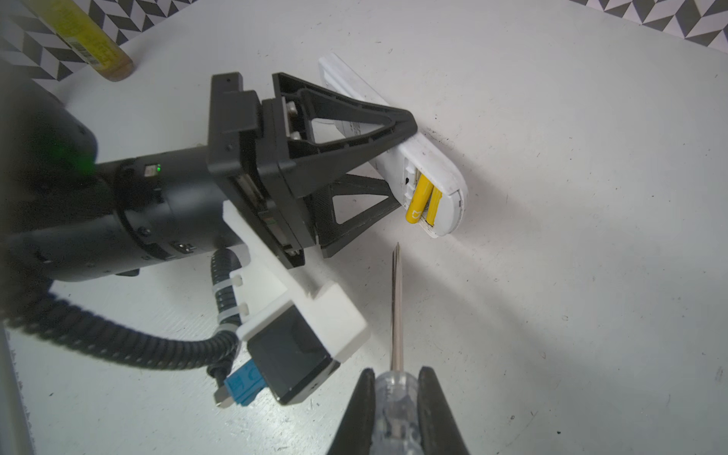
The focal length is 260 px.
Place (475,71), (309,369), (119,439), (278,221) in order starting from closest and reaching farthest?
(309,369)
(278,221)
(119,439)
(475,71)

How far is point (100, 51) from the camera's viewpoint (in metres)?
0.423

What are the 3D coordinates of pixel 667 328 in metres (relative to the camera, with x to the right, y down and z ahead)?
(0.207, 0.064, 0.149)

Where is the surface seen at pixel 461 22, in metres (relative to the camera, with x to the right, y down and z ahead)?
(0.135, -0.264, 0.352)

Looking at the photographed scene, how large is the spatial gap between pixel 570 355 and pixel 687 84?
299 millimetres

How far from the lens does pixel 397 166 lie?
0.167 metres

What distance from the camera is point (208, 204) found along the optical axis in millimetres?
134

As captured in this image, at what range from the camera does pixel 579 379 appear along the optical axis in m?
0.150

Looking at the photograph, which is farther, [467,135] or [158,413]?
[467,135]

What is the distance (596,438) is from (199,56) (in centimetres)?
62.8

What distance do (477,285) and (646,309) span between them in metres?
0.115

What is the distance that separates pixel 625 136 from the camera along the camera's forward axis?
0.720 ft

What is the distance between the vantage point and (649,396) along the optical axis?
0.448ft

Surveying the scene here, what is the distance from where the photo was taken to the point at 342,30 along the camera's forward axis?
40.3cm

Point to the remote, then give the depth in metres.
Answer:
(440, 172), 0.140 metres

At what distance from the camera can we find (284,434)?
182mm

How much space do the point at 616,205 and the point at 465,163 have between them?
0.421 ft

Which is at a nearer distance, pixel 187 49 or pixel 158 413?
pixel 158 413
